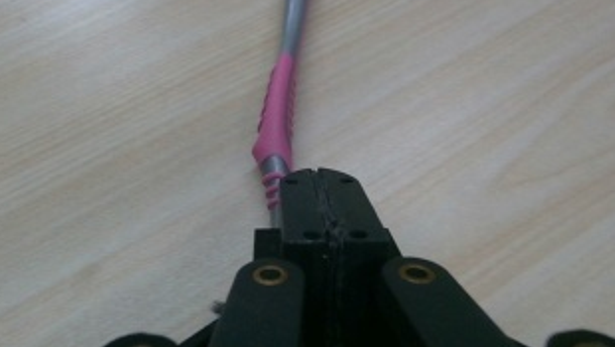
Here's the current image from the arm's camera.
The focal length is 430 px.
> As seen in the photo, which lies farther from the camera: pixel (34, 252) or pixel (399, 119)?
pixel (399, 119)
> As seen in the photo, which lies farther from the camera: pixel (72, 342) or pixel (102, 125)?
pixel (102, 125)
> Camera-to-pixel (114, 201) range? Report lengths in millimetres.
123
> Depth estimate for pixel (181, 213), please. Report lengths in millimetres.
122
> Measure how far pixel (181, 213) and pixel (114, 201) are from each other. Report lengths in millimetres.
21
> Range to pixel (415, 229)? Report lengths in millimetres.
127
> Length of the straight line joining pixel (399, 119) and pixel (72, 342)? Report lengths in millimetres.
114
